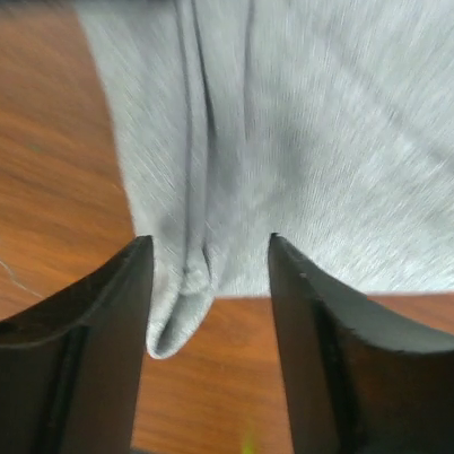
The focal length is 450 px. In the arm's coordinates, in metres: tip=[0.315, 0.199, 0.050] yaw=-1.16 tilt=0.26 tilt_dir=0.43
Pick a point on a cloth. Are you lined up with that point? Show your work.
Cloth: pixel (343, 87)
Where the gripper would land: (210, 174)
Error right in the image: about 0.049 m
Error up in the image: about 0.039 m
Image right, in the arm's axes = (cos(yaw), sin(yaw)) = (cos(-1.16), sin(-1.16)) = (0.399, -0.917)
Image up, in the arm's axes = (-sin(yaw), cos(yaw)) = (0.917, 0.399)
Move = error right * image right + error up * image up = 0.049 * (0.399, -0.917) + 0.039 * (0.917, 0.399) = (0.055, -0.029) m
New position = tip + move = (0.315, 0.199) + (0.055, -0.029) = (0.370, 0.170) m
Distance to move = sqrt(0.055^2 + (-0.029)^2) = 0.062 m
Lined up (within 0.02 m)? 0.062 >= 0.02, so no
